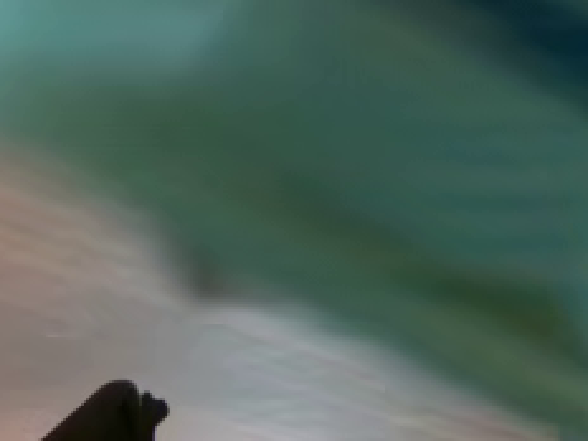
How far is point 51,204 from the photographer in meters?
0.103

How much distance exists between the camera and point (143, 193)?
0.098 metres

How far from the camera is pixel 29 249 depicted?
0.110 meters

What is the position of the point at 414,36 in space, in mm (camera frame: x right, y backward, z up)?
(12, -77, 18)

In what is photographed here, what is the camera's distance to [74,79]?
8.9cm

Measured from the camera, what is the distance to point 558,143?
0.080m

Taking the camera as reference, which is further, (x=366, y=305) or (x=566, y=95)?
(x=366, y=305)

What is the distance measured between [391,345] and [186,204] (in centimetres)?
3.3

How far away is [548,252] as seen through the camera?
0.296 ft

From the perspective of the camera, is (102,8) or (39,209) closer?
(102,8)

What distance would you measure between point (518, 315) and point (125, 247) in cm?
4.9

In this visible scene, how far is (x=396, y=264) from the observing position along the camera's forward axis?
0.097 metres

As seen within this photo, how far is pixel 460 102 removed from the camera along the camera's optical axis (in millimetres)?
80

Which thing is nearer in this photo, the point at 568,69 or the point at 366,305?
the point at 568,69

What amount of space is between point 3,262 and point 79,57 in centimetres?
3.8

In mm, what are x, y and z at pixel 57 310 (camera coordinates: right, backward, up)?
(-32, -118, -12)

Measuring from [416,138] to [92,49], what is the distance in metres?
0.035

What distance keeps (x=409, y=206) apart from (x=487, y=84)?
18mm

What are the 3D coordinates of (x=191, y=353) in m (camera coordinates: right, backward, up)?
(-0.014, -0.118, -0.018)

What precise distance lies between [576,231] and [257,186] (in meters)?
0.035

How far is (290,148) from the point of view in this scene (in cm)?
8.8
